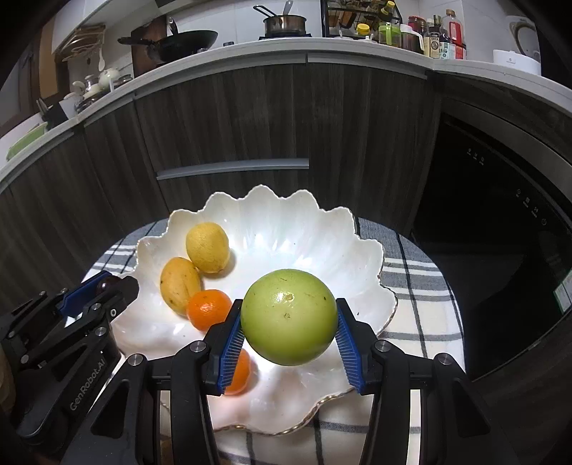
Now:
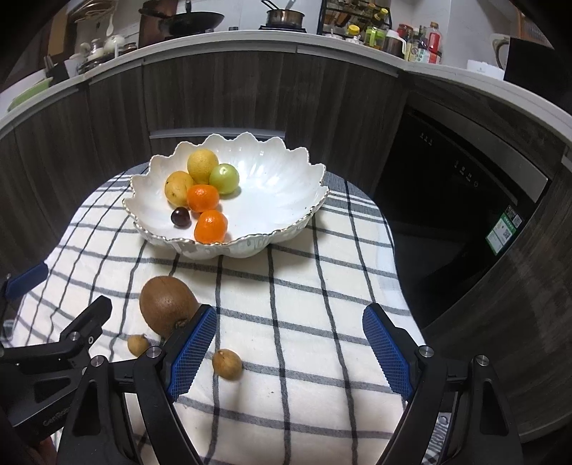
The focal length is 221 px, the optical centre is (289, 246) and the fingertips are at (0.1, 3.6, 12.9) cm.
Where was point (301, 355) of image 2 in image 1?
out of view
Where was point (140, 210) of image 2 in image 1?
[128, 326]
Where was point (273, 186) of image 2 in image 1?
[306, 269]
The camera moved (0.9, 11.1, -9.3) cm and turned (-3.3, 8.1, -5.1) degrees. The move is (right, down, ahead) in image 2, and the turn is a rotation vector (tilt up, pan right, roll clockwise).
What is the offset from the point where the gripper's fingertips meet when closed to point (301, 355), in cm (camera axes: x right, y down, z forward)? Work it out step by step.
Same point in image 1: out of view, so can't triangulate
Estimated depth ≈ 19.2 cm
Right of the camera ≈ 1.1 cm
Down from the camera ≈ 10.4 cm
From the fingertips = (right, down, depth) − fingertips = (1.1, 10.4, 19.2) − (0.1, 3.6, 12.9) = (1.0, 6.8, 6.3) cm
Would the fingertips close on that exact spot? no
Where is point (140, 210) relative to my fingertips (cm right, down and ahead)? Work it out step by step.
Same point in image 1: (128, 326)
Lens distortion: too large to triangulate
Estimated depth ≈ 24.3 cm
Right of the camera ≈ -19.9 cm
Down from the camera ≈ -4.8 cm
From the fingertips = (right, down, depth) − fingertips = (-19.9, -4.8, 24.3) − (0.1, 3.6, 12.9) = (-20.0, -8.4, 11.4) cm
Would the fingertips close on that exact spot? no
